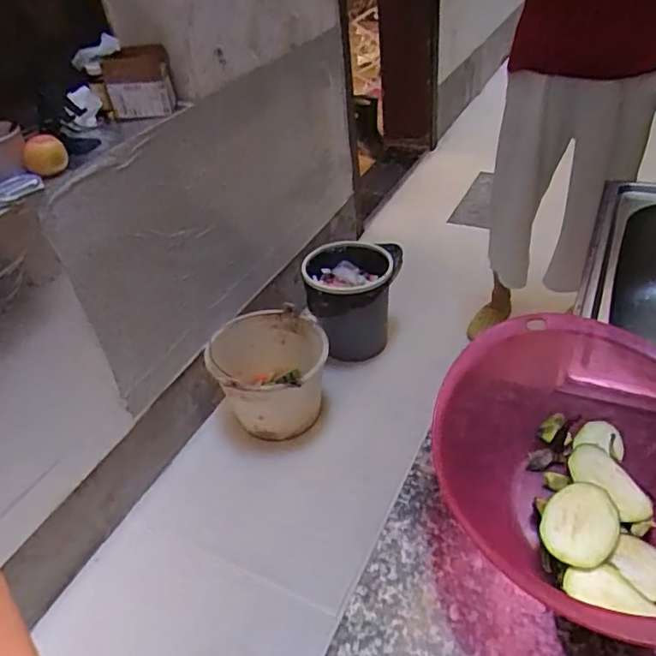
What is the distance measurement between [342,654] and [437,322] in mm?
1368

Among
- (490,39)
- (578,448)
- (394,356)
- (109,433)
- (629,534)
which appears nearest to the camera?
(629,534)

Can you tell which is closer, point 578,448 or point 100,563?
point 578,448

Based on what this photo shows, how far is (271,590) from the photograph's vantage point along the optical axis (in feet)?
4.000

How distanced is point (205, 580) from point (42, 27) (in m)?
1.261

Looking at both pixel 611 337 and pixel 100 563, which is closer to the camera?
pixel 611 337

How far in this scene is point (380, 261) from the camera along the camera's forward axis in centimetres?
158.5

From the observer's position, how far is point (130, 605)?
1.243m

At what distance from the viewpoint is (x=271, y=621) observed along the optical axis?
1.186 m

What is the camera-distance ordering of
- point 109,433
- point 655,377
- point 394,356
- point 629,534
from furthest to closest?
point 394,356 → point 109,433 → point 655,377 → point 629,534

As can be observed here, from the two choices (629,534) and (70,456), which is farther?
(70,456)

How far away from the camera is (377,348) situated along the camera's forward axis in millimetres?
1662

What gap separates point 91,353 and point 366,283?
29.81 inches

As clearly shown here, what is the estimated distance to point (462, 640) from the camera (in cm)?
40.9

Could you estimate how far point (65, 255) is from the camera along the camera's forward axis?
1.079 m

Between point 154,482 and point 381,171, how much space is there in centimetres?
148.5

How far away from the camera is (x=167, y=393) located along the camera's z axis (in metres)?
1.425

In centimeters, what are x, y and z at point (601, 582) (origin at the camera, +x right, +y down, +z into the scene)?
(20.2, 18.8, 41.1)

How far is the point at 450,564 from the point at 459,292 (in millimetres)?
1368

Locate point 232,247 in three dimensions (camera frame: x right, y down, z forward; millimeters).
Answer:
(-277, -232, 1613)

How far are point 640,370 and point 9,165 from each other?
1077 mm

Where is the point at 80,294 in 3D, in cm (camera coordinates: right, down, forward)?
(-49.9, -6.8, 112.5)

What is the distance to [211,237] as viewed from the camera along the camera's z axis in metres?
1.542
